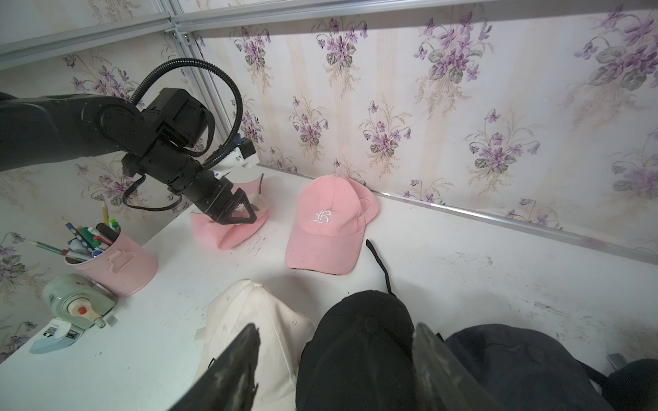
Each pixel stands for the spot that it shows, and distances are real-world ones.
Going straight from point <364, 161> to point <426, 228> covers 0.226 m.
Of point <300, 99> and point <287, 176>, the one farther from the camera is point <287, 176>.
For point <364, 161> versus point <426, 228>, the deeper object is point <364, 161>.
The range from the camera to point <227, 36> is 0.578 m.
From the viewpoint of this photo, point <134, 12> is 0.528 m away.
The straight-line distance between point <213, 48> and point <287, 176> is 0.372 m.
